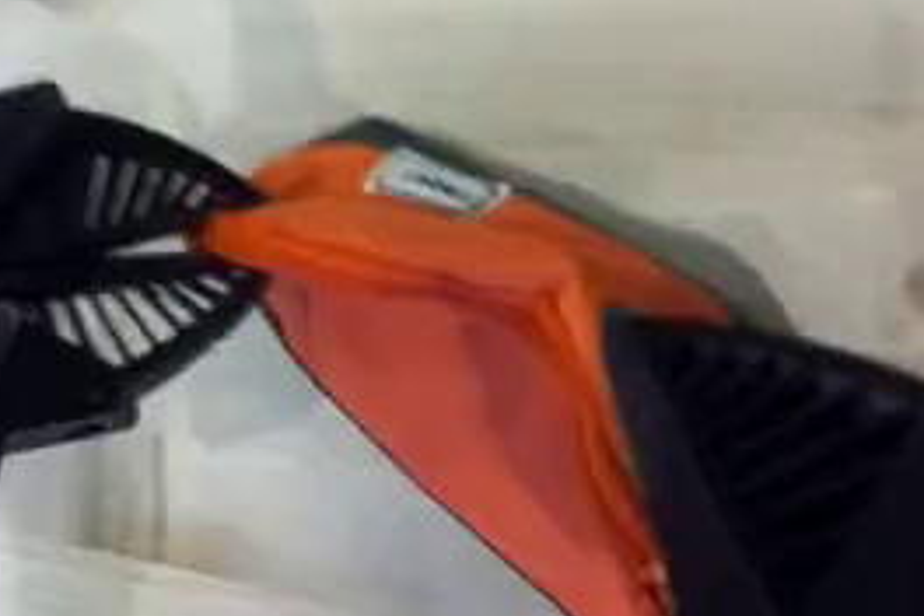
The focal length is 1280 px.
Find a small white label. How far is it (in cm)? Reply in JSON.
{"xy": [414, 180], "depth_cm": 35.6}
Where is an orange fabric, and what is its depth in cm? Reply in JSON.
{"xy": [439, 306], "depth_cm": 32.0}
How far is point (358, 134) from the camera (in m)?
0.413
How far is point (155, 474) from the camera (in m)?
0.465
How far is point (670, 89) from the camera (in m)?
0.366
